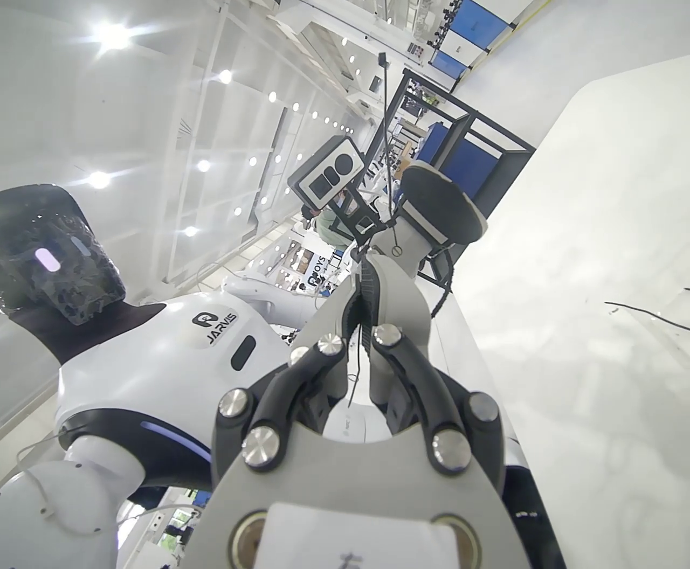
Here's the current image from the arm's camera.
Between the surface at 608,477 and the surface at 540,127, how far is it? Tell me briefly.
Roughly 2.38 meters.

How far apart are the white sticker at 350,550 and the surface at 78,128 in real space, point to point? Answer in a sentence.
My estimate is 4.19 meters.

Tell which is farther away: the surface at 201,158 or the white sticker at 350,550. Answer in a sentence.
I think the surface at 201,158.

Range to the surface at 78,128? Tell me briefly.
Close to 2.55 meters.

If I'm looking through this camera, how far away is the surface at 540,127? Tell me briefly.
Approximately 1.82 meters.

